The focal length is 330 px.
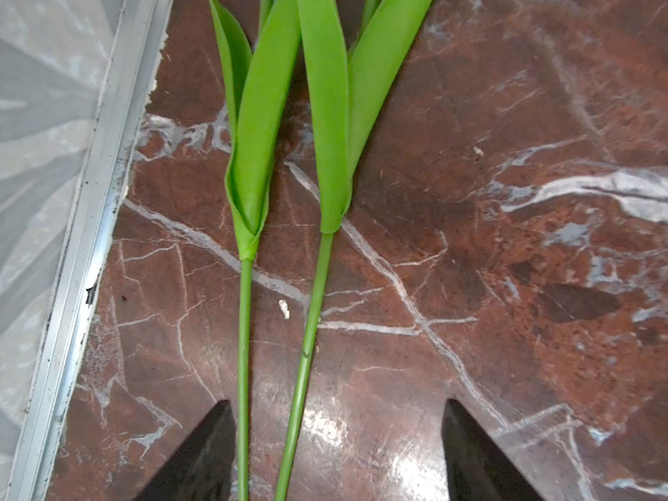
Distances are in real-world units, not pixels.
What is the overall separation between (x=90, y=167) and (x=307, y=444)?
218 mm

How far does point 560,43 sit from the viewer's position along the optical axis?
0.119 meters

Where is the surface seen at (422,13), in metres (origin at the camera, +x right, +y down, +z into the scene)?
(0.034, -0.086, 0.122)

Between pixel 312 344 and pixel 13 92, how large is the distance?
0.206 m

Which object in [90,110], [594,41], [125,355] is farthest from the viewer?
[90,110]

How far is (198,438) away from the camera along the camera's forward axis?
81 mm

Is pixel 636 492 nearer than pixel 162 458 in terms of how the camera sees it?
Yes

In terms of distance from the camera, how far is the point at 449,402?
9.8cm

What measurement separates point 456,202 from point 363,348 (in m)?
0.072

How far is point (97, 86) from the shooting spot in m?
0.211

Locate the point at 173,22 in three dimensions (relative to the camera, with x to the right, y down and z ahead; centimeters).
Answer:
(-7.5, -10.0, 14.9)

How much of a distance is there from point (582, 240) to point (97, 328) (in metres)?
0.234

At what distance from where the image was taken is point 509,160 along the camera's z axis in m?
0.127

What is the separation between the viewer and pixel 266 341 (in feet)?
0.522

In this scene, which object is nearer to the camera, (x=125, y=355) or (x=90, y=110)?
(x=125, y=355)

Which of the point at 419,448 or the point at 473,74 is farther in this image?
the point at 419,448

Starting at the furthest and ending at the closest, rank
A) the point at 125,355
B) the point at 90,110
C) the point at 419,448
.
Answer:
the point at 90,110, the point at 125,355, the point at 419,448

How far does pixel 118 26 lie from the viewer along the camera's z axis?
207mm

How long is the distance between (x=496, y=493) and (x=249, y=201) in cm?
11.7

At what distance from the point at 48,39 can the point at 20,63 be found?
0.020m

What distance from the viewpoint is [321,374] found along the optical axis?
0.155 meters

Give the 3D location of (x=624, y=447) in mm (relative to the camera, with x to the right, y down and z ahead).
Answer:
(115, 73, 132)

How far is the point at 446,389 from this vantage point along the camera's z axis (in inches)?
5.66
